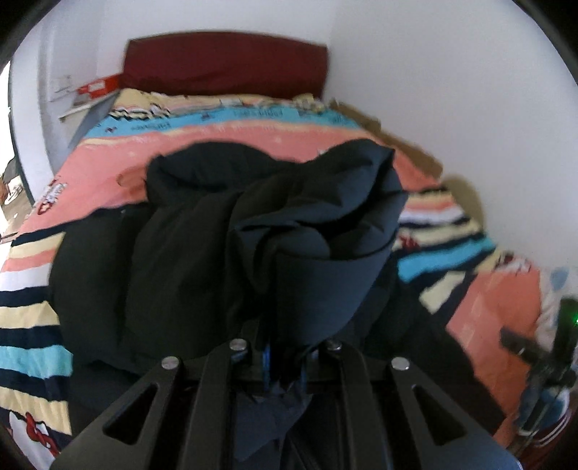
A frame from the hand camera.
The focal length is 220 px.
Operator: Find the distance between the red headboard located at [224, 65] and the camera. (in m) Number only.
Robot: 1.057
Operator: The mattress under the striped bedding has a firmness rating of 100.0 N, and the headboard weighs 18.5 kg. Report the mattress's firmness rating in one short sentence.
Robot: The mattress's firmness rating is 100.0 N.
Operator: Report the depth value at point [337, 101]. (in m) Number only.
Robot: 1.311
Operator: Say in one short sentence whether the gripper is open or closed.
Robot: The gripper appears to be closed on the dark fabric.
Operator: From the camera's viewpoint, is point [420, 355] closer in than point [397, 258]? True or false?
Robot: True.
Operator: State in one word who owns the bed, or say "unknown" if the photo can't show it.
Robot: Unknown
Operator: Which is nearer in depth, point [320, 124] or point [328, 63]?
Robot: point [320, 124]
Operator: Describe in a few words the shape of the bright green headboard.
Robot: The headboard is dark red, not green; roughly rectangular.
